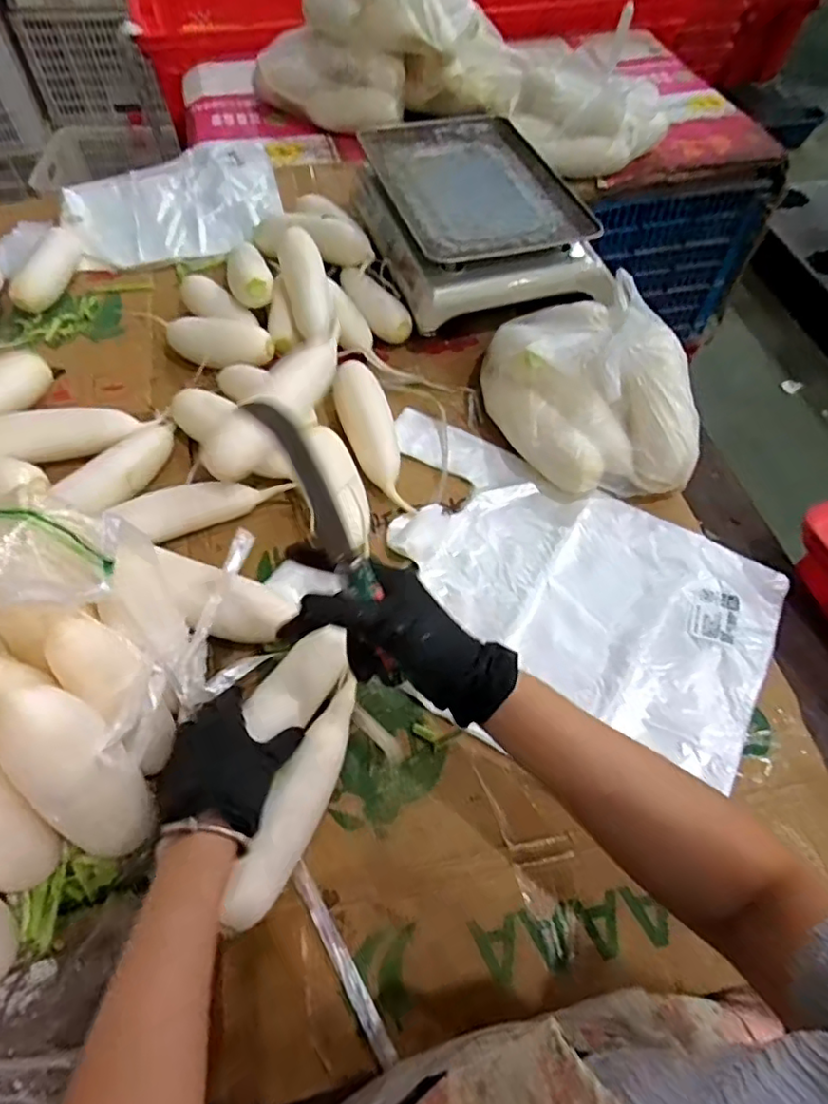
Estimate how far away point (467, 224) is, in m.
0.774
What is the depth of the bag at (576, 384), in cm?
66.3
